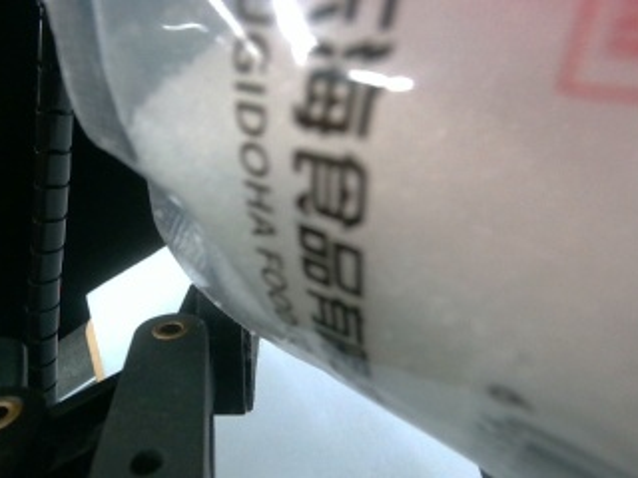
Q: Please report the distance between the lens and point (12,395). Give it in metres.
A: approx. 0.065 m
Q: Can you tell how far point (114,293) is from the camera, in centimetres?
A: approx. 34.0 cm
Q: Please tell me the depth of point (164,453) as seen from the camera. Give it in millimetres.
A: approx. 55 mm
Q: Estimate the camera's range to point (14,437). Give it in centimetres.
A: approx. 5.8 cm
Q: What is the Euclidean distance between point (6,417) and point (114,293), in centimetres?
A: approx. 30.3 cm
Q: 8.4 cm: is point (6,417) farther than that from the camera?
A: no
